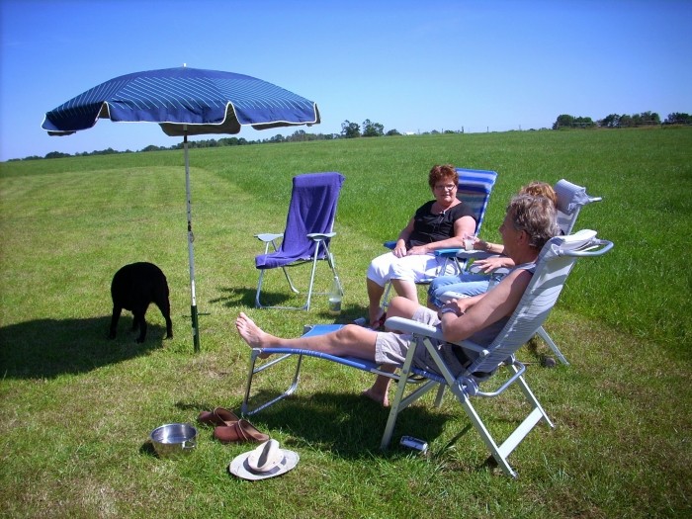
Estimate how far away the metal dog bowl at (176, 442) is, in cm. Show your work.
Edges: (149, 440), (196, 440)
True size: about 25.9 cm
Size in pixels = 196 - 149 = 47 px
Focal length: about 570 px
Distance = focal length * true size / size in pixels = 570 * 25.9 / 47 = 314.1 cm
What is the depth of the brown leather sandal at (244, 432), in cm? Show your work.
Edges: (213, 435), (268, 435)
True size: about 30.7 cm
Size in pixels = 268 - 213 = 55 px
Distance = focal length * true size / size in pixels = 570 * 30.7 / 55 = 318.2 cm
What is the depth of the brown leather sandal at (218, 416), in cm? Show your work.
Edges: (197, 420), (238, 417)
True size: about 24.4 cm
Size in pixels = sqrt((238 - 197)^2 + (420 - 417)^2) = 41 px
Distance = focal length * true size / size in pixels = 570 * 24.4 / 41 = 339.2 cm
